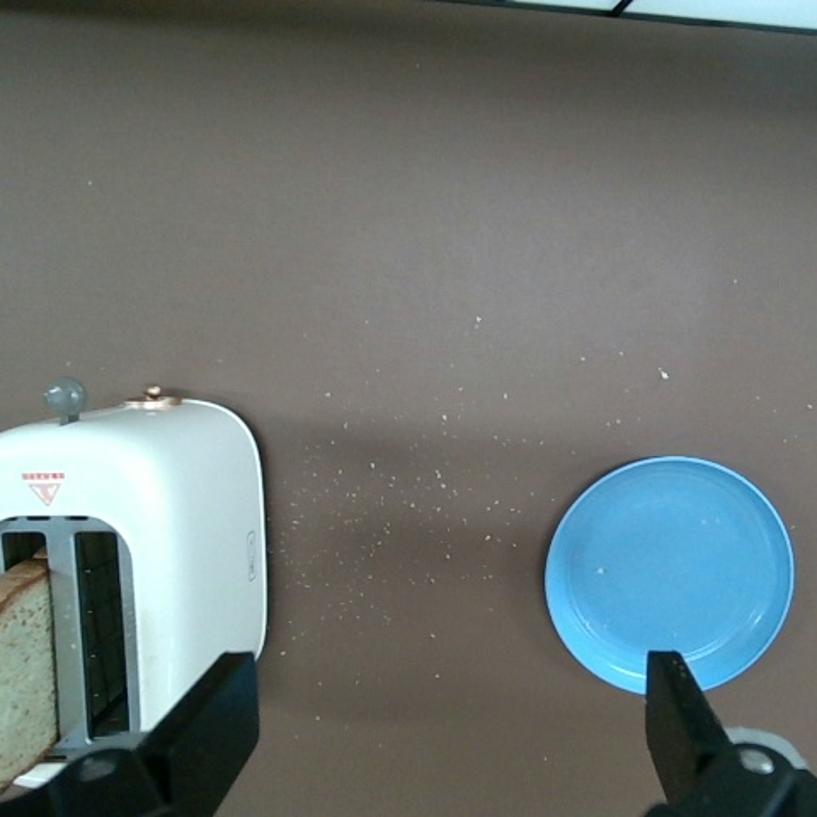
Quick one: fingertip distance to the slice, in mm?
Answer: 313 mm
Robot, is the blue plate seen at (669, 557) under 200 mm from your finger tips?
Answer: no
Along the approach axis, how far is the toaster ahead of the jaws, in mm?
Answer: 209 mm
How far must the end effector travel sideways and vertically to aim directly at the toaster, in mm?
Answer: 192 mm to the left, then 0 mm up
